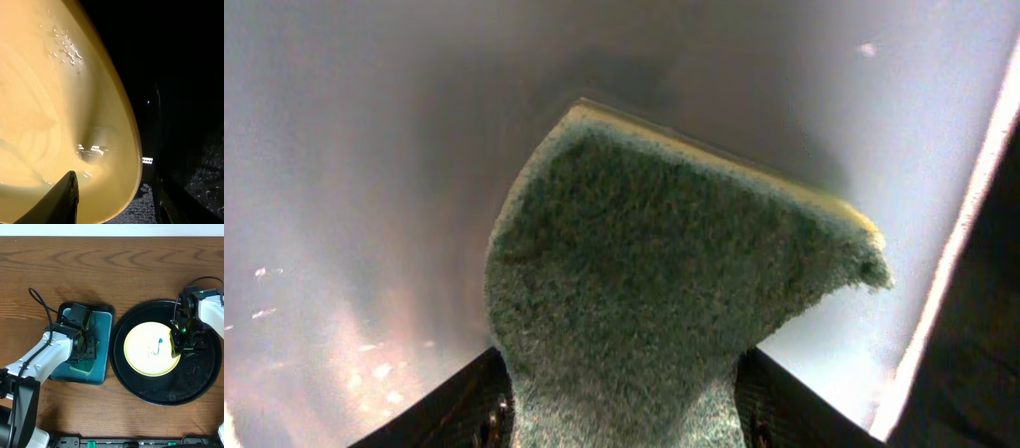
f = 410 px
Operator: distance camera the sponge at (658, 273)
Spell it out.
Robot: eight centimetres
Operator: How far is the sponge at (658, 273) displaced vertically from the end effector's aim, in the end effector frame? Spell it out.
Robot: up by three centimetres
